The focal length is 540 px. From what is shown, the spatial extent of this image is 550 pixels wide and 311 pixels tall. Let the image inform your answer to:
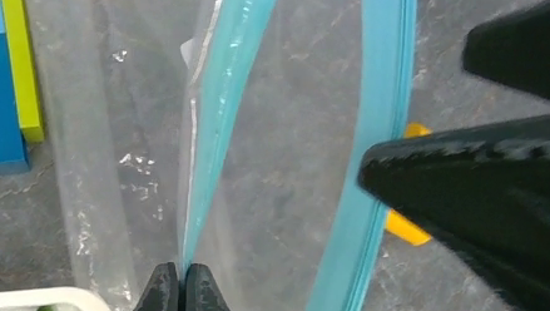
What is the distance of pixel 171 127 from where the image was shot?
0.30 meters

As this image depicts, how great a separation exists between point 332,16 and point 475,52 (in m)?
0.20

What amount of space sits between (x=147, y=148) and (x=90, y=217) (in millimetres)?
49

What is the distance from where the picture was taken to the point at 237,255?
30.2 cm

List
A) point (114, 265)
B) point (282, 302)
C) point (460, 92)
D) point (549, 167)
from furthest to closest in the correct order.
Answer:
point (460, 92), point (282, 302), point (114, 265), point (549, 167)

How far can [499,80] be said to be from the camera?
0.558 feet

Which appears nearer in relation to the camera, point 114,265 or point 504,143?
point 504,143

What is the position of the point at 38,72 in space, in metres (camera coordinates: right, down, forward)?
(-0.129, -0.046, 0.284)

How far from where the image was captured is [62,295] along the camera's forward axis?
0.19 meters

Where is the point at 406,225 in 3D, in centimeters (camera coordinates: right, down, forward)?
(7.2, 4.0, 31.5)

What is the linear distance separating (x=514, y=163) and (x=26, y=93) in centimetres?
22.1

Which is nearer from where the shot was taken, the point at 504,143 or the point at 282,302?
the point at 504,143

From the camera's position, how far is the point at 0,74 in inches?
9.77

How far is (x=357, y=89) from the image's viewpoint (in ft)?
1.15

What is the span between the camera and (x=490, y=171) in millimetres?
107

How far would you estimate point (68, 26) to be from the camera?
0.30m

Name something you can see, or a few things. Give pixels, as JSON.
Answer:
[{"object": "light-blue zipper", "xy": [242, 45]}]

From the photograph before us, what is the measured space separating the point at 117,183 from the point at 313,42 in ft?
0.49
